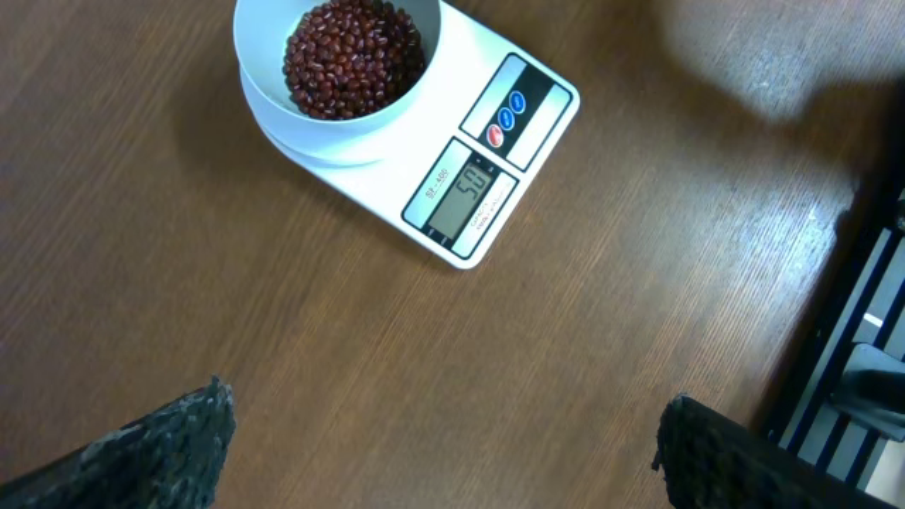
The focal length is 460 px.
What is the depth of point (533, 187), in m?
0.333
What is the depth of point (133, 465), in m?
0.066
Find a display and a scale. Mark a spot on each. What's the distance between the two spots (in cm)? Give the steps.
Display: at (470, 188), depth ≈ 31.5 cm
Scale: at (470, 142), depth ≈ 31.6 cm
Gap in the image plane ≈ 3.2 cm
Depth gap = 31.6 − 31.5 = 0.1 cm
Distance = √(gap in the image plane² + depth gap²) = √(3.2² + 0.1²) = 3.2 cm
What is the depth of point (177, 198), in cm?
33.7
